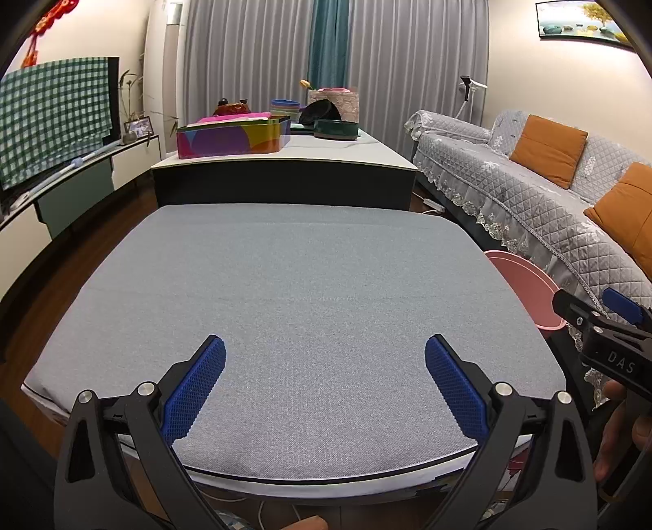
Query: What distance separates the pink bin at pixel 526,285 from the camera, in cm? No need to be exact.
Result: 47 centimeters
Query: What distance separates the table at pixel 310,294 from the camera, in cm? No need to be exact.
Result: 30 centimeters
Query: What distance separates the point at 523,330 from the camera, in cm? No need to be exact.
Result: 25 centimeters
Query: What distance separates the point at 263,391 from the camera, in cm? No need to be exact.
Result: 19 centimeters
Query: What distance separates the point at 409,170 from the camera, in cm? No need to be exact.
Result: 47 centimeters
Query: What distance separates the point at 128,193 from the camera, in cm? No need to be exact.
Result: 146 centimeters
